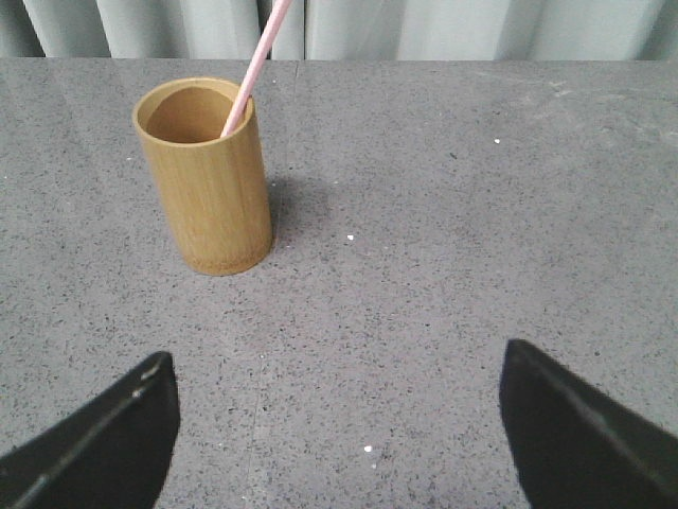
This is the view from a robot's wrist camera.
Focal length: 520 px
Measured only along the gripper's pointing direction, how far away from the fingertips is the bamboo cup?
Answer: approximately 22.7 centimeters
Measured only along the gripper's pointing direction, how far away from the fingertips is the pale pink chopstick?
Answer: approximately 25.1 centimeters
For alignment with the pale pink chopstick, how should the TCP move sideways and vertically in the tool frame?
Answer: left: 4.4 centimeters / up: 8.3 centimeters
Is the gripper more to the left than the bamboo cup is? Yes or no?
Answer: no
